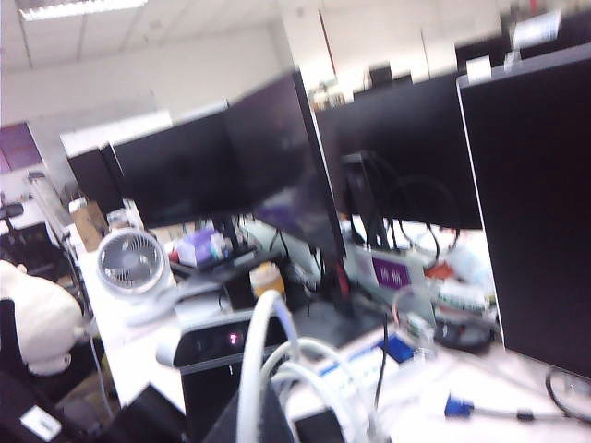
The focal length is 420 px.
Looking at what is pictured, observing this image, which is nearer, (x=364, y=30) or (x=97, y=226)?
(x=97, y=226)

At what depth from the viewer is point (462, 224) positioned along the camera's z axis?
2.752 ft

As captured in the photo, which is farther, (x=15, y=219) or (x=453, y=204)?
(x=15, y=219)

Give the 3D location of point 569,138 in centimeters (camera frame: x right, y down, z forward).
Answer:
(21.6, -6.5, 33.9)

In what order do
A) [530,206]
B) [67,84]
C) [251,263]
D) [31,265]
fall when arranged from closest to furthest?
[530,206]
[251,263]
[31,265]
[67,84]

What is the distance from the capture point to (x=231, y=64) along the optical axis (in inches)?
222.52

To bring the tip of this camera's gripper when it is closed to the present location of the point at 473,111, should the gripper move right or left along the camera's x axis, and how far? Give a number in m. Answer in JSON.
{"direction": "right", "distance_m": 0.172}

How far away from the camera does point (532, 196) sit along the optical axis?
1.265ft

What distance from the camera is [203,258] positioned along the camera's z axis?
4.376 feet

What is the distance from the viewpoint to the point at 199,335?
9.41 inches

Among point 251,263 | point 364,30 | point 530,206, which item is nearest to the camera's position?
point 530,206

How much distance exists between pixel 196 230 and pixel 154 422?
1.258 metres

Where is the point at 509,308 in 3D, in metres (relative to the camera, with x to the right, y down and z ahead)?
(0.230, 0.098, 0.467)

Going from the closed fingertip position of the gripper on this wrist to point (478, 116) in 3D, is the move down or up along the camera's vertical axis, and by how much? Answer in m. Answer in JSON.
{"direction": "up", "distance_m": 0.134}

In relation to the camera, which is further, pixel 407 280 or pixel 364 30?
pixel 364 30

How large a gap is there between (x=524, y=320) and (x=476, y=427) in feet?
0.838

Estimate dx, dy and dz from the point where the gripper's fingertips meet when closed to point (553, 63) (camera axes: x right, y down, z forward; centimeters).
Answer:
(20.6, -16.0, 23.2)

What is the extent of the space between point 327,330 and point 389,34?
5.426 m

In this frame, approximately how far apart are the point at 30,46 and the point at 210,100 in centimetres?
204.7

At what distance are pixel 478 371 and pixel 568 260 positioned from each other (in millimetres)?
416

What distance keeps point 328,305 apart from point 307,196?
1.394 feet

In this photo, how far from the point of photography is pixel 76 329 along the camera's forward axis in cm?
194.2

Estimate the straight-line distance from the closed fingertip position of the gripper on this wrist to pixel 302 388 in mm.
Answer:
777

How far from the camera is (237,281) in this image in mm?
1182

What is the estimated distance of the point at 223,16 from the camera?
5357mm

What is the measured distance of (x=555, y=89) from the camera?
332 mm

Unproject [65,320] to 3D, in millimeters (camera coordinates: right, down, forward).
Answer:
(-1059, 452, 1897)
